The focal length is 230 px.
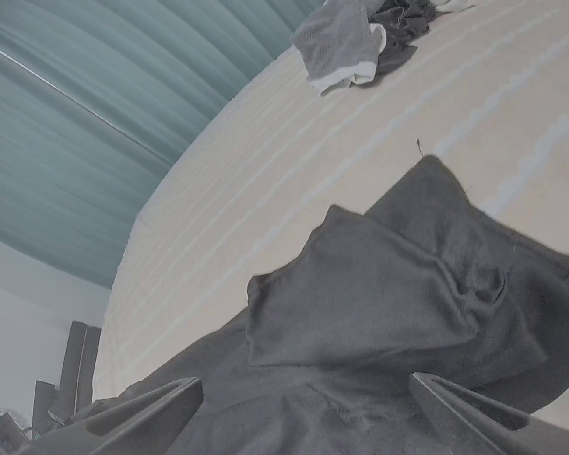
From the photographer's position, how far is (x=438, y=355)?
10.2 cm

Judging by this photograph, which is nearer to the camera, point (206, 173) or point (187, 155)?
point (206, 173)

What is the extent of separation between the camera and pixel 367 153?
0.244 metres

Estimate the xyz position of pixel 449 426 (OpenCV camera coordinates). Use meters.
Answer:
(0.057, 0.066, 0.047)

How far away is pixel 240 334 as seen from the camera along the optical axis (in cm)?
21.1

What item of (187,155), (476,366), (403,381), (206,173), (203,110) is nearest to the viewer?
(476,366)

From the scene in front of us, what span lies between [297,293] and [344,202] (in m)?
0.104

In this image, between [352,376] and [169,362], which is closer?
[352,376]

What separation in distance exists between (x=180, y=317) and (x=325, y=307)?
0.279 meters

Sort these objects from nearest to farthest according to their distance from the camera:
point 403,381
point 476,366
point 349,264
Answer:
point 476,366
point 403,381
point 349,264

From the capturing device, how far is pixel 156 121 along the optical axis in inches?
53.57

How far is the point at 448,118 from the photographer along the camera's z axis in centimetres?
19.5

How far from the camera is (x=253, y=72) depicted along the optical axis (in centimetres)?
133.5

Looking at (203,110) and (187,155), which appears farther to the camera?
(203,110)

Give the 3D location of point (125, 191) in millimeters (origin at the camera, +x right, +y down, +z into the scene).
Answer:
(-1223, -312, 1574)

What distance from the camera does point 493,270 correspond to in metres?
0.105

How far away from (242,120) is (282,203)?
19.73 inches

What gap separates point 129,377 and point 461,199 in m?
0.652

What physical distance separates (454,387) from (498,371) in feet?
0.174

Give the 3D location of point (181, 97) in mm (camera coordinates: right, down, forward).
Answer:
(-654, -845, 1319)

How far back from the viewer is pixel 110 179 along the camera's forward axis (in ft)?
4.846

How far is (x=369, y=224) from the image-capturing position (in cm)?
17.7

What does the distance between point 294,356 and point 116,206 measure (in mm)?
2018
